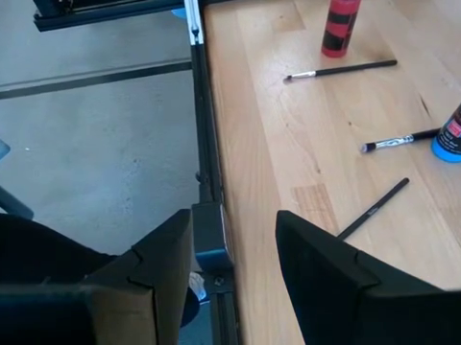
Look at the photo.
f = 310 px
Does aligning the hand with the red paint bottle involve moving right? Yes.
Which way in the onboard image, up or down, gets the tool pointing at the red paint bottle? up
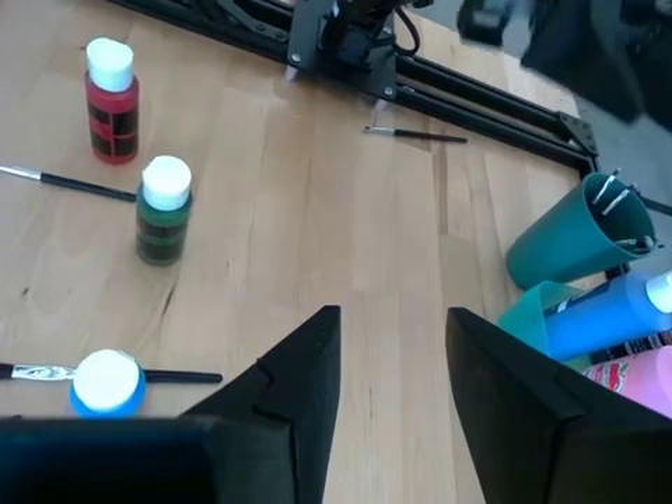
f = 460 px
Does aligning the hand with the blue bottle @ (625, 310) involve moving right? Yes.
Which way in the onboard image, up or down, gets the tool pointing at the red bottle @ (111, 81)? up
